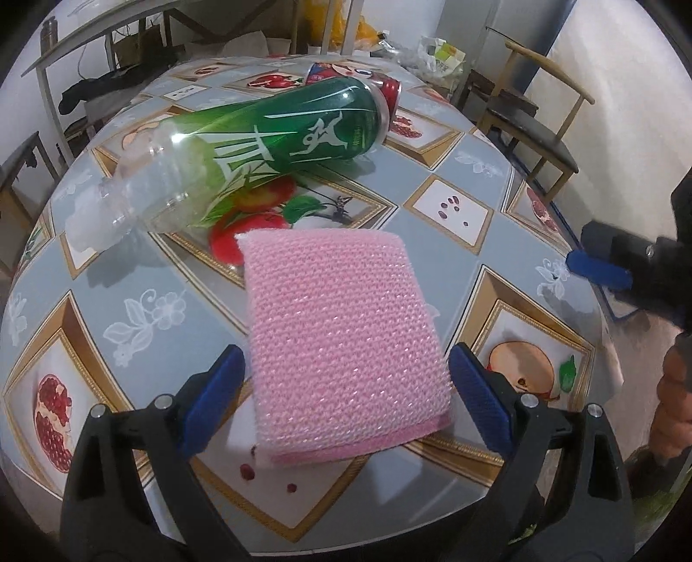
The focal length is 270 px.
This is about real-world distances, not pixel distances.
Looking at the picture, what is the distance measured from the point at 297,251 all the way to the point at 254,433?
3.49 inches

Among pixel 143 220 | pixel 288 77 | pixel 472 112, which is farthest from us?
pixel 472 112

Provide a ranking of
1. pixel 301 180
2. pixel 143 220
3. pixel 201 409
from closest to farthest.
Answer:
pixel 201 409 < pixel 143 220 < pixel 301 180

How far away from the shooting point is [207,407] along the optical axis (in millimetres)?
74

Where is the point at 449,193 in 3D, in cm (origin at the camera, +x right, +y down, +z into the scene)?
(9.0, -7.3, 21.5)

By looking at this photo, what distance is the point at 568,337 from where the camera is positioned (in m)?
0.152

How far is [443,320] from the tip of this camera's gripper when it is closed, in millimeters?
60

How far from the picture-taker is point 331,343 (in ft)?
0.348

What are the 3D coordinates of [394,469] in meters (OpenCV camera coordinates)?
(0.022, 0.091, 0.100)

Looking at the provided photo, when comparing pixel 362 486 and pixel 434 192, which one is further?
pixel 434 192

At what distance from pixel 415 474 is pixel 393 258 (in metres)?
0.112

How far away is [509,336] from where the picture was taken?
14.8 cm

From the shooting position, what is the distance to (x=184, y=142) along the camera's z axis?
10.5 centimetres

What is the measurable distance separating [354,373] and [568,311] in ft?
0.637

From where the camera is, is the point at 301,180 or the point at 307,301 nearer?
the point at 307,301

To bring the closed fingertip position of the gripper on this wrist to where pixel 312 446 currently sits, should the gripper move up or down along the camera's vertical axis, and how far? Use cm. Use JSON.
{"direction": "down", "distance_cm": 3.2}

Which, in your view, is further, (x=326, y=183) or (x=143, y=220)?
(x=326, y=183)

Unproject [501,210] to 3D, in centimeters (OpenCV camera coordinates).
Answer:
(14.6, -6.1, 21.7)

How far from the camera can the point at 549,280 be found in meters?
0.179

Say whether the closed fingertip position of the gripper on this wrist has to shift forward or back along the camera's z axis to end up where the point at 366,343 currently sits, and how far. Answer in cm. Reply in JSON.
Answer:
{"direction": "back", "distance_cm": 2.2}

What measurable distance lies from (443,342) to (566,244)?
0.678 feet

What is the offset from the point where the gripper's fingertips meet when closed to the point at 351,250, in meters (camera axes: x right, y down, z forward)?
(0.002, -0.047, 0.001)

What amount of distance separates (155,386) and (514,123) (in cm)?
102.8

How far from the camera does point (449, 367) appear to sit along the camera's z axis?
0.114m

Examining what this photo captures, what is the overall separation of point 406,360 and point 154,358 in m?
0.126

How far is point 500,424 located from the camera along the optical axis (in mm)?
63

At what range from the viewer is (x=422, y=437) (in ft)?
0.360
